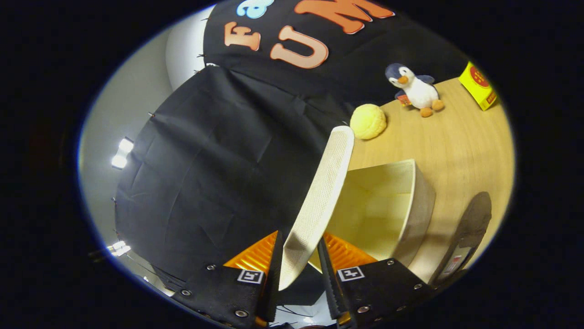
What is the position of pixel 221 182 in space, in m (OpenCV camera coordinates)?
(-0.441, 0.080, 0.791)

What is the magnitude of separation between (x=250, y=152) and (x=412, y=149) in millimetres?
851

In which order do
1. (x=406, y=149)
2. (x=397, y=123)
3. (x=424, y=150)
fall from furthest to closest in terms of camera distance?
(x=397, y=123) → (x=406, y=149) → (x=424, y=150)

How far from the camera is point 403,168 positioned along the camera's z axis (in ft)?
0.722

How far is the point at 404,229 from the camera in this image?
147 mm

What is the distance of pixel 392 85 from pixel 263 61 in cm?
77.8

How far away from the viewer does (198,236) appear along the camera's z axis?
0.664m

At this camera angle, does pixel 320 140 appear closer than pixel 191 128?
No

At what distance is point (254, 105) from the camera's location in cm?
92.6

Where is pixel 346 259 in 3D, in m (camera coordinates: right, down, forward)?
(0.036, 0.073, 0.085)

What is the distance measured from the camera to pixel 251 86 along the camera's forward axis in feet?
2.962

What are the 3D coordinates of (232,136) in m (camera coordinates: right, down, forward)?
(-0.413, -0.247, 0.876)

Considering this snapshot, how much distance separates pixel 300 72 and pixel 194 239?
1328mm

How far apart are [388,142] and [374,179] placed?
0.264 metres

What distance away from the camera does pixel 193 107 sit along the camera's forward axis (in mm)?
773

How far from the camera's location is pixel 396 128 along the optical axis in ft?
1.500

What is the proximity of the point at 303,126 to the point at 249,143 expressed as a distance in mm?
422

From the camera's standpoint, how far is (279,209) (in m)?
0.925

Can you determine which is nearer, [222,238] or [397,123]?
[397,123]

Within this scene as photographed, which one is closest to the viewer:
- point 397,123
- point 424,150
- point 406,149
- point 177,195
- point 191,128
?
point 424,150

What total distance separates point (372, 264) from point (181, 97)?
1.318m

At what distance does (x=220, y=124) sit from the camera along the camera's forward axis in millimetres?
850
